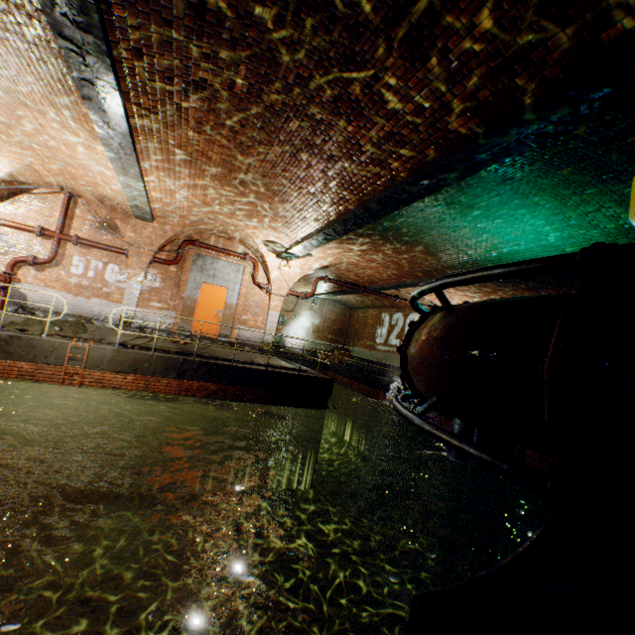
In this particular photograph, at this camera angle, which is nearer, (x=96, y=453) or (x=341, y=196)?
(x=341, y=196)

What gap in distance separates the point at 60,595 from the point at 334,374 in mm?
16983

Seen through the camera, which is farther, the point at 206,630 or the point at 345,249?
the point at 345,249

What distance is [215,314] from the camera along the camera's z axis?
12859mm

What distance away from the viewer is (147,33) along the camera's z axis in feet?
12.2

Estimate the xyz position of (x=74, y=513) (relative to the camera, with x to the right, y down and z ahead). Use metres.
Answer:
(-6.76, 5.46, 8.85)

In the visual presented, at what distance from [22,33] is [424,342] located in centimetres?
628

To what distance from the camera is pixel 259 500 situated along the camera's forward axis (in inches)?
438

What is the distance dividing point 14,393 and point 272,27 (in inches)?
422

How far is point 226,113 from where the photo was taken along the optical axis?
5.18m

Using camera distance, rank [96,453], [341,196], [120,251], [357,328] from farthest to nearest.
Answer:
1. [357,328]
2. [120,251]
3. [96,453]
4. [341,196]

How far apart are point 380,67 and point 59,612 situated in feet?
37.7

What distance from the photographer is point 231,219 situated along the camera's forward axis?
10.5 metres

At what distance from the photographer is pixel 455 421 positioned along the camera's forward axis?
904 centimetres

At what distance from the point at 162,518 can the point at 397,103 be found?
11802 millimetres

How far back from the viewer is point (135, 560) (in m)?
8.20

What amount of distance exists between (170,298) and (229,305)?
2.24 metres

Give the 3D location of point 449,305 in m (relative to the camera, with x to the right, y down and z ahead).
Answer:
(1.06, -0.10, 2.55)

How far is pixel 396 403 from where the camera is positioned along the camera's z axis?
9.62 feet

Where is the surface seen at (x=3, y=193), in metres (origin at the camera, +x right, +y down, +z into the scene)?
(-10.03, -3.95, 10.14)

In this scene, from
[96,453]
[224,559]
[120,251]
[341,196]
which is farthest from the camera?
[120,251]

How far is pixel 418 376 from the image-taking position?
2.80 metres

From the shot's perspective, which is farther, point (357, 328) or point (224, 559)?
point (357, 328)
